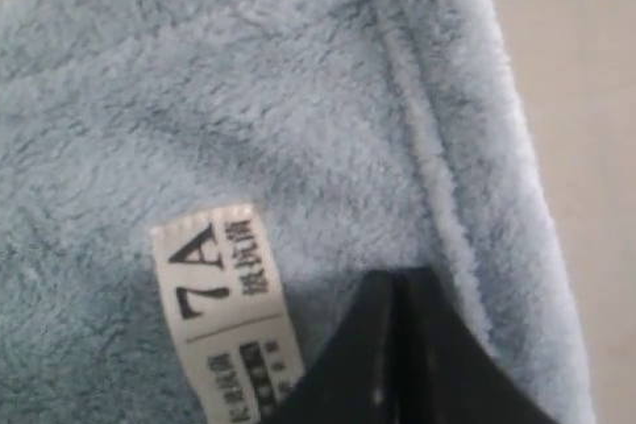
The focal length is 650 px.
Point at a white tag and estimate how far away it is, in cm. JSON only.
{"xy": [231, 321], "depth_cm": 11.3}
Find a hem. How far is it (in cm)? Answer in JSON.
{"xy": [436, 173], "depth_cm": 11.1}
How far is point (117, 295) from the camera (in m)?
0.113
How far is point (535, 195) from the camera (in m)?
0.110
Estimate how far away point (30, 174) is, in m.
0.113
